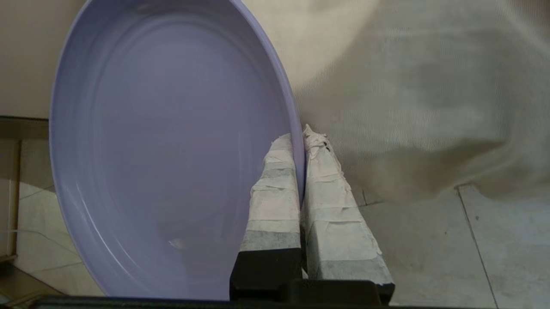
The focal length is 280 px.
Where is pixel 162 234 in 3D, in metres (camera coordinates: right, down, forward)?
(-0.078, 0.054, 0.191)

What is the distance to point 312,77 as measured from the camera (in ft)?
0.591

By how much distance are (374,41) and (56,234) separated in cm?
148.3

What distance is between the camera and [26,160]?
1.316 meters

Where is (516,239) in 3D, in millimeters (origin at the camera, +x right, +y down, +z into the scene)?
(458, 159, 522)

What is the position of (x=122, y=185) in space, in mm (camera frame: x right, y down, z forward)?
(-111, 21, 201)

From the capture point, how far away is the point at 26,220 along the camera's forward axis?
4.272 ft

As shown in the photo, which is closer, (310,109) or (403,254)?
(310,109)

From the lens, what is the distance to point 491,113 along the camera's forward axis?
0.504 feet

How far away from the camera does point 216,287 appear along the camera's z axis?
16.4 centimetres

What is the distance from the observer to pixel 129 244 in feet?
0.629

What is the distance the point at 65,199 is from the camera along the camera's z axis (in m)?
0.194

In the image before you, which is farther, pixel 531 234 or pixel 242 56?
pixel 531 234

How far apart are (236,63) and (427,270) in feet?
2.063

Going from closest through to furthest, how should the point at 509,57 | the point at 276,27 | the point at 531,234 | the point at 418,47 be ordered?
the point at 509,57 < the point at 418,47 < the point at 276,27 < the point at 531,234

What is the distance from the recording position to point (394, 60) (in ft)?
0.557

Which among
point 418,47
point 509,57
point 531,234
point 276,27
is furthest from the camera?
point 531,234

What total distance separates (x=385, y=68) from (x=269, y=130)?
3.39 inches

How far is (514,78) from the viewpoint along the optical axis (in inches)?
5.47

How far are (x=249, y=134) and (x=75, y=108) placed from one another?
5.37 inches

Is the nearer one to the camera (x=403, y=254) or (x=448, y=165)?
(x=448, y=165)

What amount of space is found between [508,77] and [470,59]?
0.065ft

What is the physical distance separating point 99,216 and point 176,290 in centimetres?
8.0
